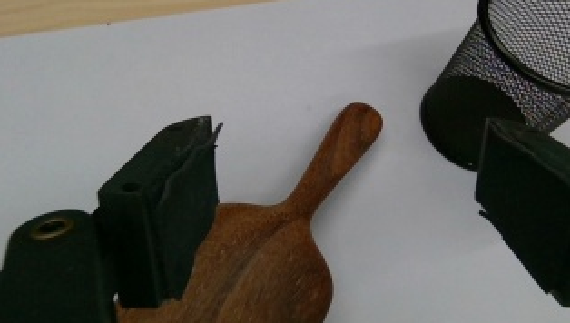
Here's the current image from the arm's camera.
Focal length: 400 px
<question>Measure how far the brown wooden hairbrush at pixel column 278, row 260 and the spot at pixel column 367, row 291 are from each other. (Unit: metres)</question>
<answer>0.067 m</answer>
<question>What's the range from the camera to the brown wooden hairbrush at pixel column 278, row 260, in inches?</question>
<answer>7.6 in</answer>
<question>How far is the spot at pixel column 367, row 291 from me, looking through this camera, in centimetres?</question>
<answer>22.7 cm</answer>
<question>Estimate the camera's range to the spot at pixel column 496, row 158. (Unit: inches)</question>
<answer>3.6 in</answer>
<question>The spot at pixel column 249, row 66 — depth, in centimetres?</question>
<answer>29.5 cm</answer>
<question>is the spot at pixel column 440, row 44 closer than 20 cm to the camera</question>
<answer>no</answer>
